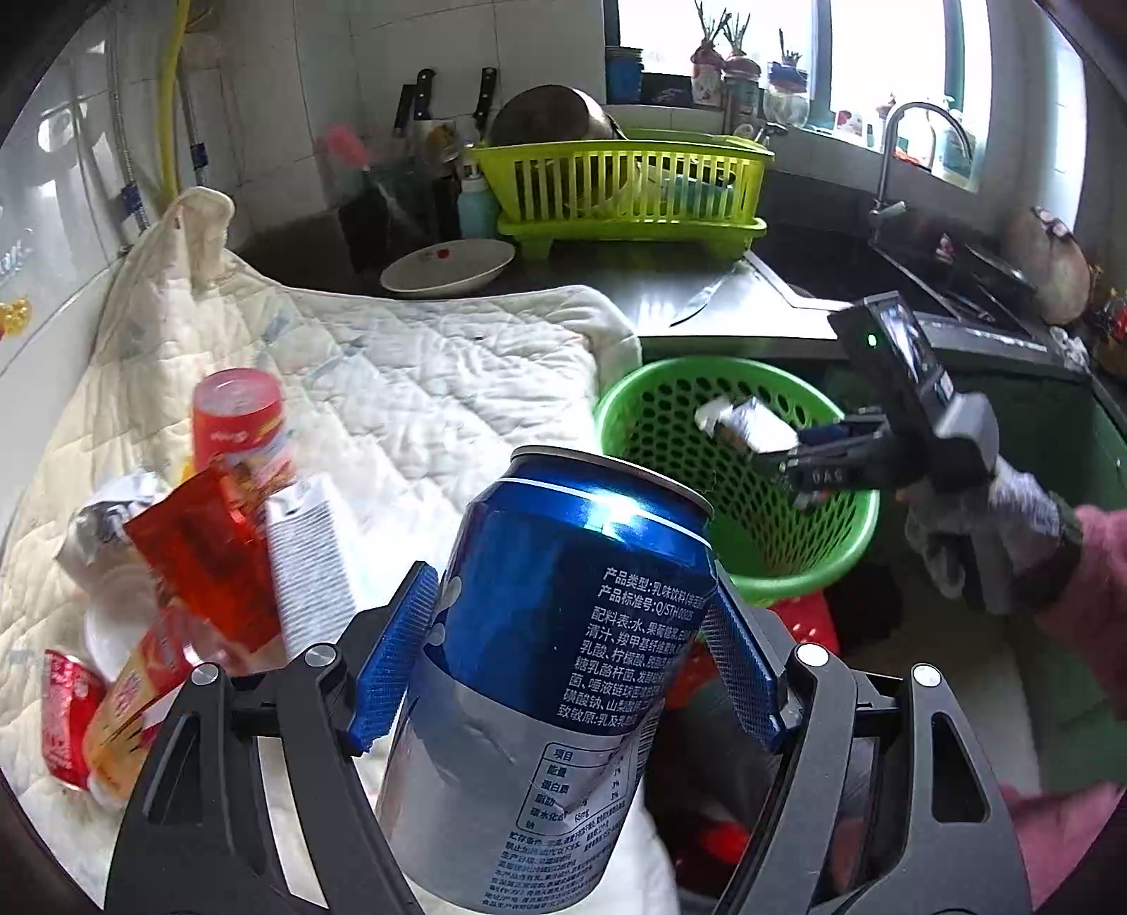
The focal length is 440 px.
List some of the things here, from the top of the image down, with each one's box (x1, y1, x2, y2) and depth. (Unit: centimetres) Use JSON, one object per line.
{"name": "kitchen knife", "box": [392, 84, 416, 139], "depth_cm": 59.1}
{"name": "green dish rack", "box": [469, 130, 773, 259], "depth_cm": 49.5}
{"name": "white plate", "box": [381, 239, 516, 299], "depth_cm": 56.7}
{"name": "green plastic basket", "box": [597, 357, 879, 606], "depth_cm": 49.4}
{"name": "red can", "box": [192, 368, 294, 515], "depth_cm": 17.1}

